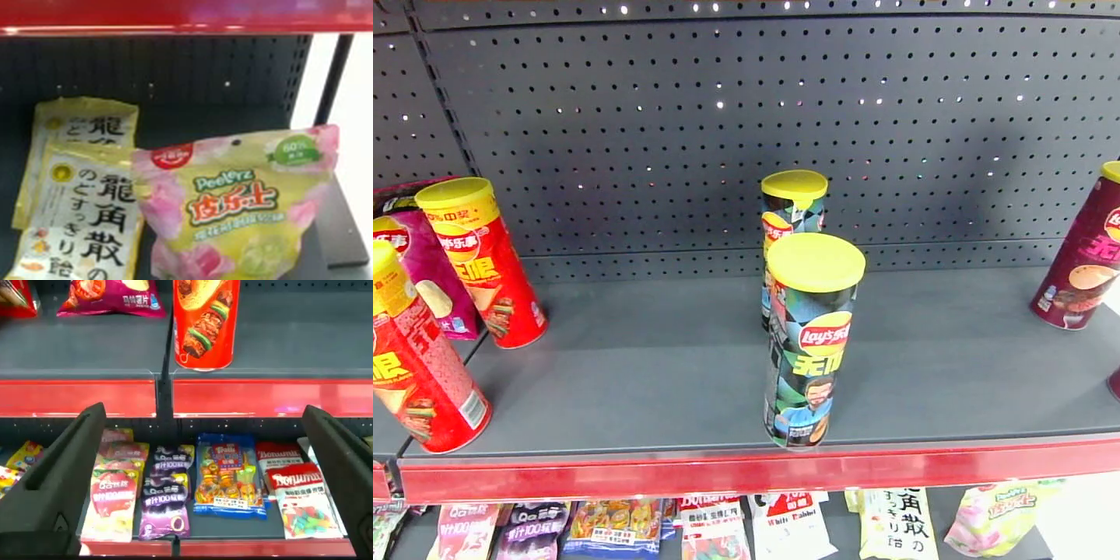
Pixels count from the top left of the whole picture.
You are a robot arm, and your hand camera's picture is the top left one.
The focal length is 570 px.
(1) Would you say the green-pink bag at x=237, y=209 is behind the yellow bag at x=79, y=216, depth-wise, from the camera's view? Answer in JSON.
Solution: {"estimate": false}
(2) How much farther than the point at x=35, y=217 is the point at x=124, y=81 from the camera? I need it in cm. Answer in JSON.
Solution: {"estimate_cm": 13.3}
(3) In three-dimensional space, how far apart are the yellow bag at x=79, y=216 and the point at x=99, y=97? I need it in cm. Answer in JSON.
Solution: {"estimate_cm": 19.7}
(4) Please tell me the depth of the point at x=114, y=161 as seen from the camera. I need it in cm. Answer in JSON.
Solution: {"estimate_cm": 68.1}
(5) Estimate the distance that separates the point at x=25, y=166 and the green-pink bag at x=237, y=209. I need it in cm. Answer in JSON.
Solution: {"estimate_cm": 29.4}
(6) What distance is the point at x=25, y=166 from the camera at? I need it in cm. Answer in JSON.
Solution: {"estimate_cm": 70.0}
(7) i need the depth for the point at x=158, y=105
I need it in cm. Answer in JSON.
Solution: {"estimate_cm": 78.0}
